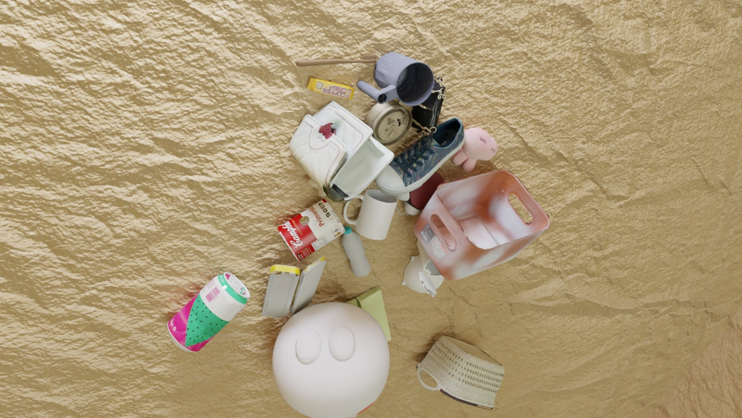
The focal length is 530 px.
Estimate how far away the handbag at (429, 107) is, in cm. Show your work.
Edges: (439, 76), (421, 135)
Actual span ~ 12.9 cm
Span in the image = sqrt((439 - 421)**2 + (135 - 76)**2) = 62 px
Distance from the camera = focal length * actual span / span in the image = 530 * 12.9 / 62 = 110.3 cm
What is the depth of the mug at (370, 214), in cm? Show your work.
Edges: (344, 205), (391, 221)
Actual span ~ 11.2 cm
Span in the image = sqrt((391 - 344)**2 + (221 - 205)**2) = 50 px
Distance from the camera = focal length * actual span / span in the image = 530 * 11.2 / 50 = 118.7 cm
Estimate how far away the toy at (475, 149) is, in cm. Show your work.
Edges: (485, 130), (465, 171)
Actual span ~ 10.6 cm
Span in the image = sqrt((485 - 465)**2 + (171 - 130)**2) = 46 px
Distance from the camera = focal length * actual span / span in the image = 530 * 10.6 / 46 = 122.1 cm
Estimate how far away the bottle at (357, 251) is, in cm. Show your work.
Edges: (345, 226), (365, 276)
Actual span ~ 12.3 cm
Span in the image = sqrt((365 - 345)**2 + (276 - 226)**2) = 54 px
Distance from the camera = focal length * actual span / span in the image = 530 * 12.3 / 54 = 120.7 cm
